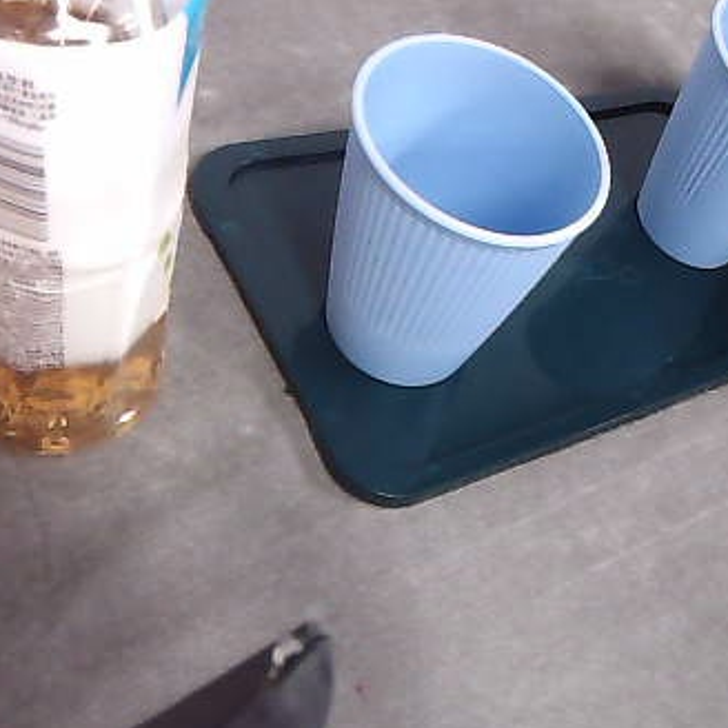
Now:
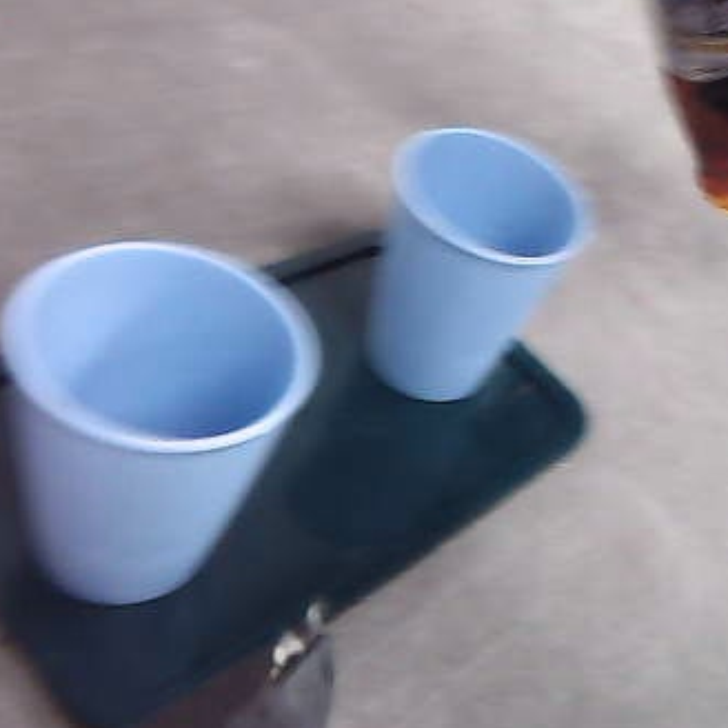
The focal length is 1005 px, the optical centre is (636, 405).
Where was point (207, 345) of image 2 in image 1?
[513, 153]
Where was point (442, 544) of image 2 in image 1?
[676, 403]
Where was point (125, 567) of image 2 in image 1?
[400, 347]
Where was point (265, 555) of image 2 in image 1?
[516, 372]
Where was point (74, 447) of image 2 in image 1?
[395, 215]
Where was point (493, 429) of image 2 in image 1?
out of view
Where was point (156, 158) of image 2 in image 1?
out of view
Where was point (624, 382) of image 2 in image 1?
out of view
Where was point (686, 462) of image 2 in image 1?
out of view
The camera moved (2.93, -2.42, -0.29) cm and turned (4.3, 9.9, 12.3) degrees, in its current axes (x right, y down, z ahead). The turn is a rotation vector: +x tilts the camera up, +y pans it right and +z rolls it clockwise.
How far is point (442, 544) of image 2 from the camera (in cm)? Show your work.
Match in image 1: (676, 403)
Lens distortion: small
Corrected for the turn = (676, 403) rotated by (-4.3, -9.9, -12.3) degrees = (509, 489)
Disparity in x = 509 − 442 = 67 px
Pixels from centre = 509 − 636 = -127 px
Depth = (focal length × move right − pixels from centre × move ahead) ÷ disparity = (1005 × 2.93 − (-127) × (-0.29)) ÷ 67 = (2944.65 − 36.83) ÷ 67 = 2907.82 ÷ 67 = 43.4 cm
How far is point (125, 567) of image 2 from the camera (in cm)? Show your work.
Match in image 1: (400, 347)
Lens distortion: small
Corrected for the turn = (400, 347) rotated by (-4.3, -9.9, -12.3) degrees = (209, 495)
Disparity in x = 209 − 125 = 84 px
Pixels from centre = 209 − 636 = -427 px
Depth = (focal length × move right − pixels from centre × move ahead) ÷ disparity = (1005 × 2.93 − (-427) × (-0.29)) ÷ 84 = (2944.65 − 123.83) ÷ 84 = 2820.82 ÷ 84 = 33.6 cm
